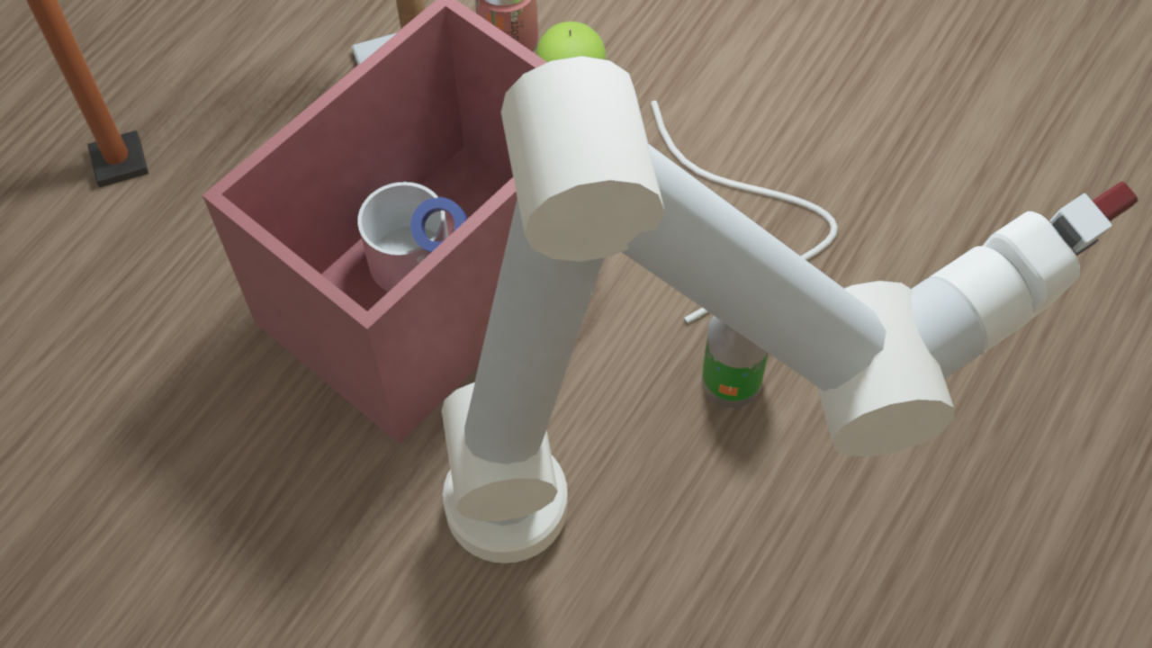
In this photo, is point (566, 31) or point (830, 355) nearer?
point (830, 355)

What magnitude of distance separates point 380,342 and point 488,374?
0.528ft

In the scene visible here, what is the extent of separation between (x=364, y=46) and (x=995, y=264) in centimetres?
82.0

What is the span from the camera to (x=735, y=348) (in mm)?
1308

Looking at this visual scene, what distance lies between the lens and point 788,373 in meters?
1.41

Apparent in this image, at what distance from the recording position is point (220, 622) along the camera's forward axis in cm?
129.9

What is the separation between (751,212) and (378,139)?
386 mm

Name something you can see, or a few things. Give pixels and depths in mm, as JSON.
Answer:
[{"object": "bottle", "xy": [732, 366], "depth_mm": 1325}]

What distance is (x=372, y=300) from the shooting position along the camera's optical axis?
4.776 ft

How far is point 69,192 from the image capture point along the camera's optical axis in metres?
1.53

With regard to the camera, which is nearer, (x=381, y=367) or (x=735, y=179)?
(x=381, y=367)

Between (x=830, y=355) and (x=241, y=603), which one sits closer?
(x=830, y=355)

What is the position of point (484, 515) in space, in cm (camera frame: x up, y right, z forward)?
(-16.1, -7.7, 123.8)

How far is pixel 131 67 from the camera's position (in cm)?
160.9

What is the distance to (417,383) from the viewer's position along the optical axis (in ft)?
4.37

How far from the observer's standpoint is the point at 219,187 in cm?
126.1

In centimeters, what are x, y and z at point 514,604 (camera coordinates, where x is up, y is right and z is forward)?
(-24.8, -5.5, 130.3)

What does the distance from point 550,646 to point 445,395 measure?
263 millimetres
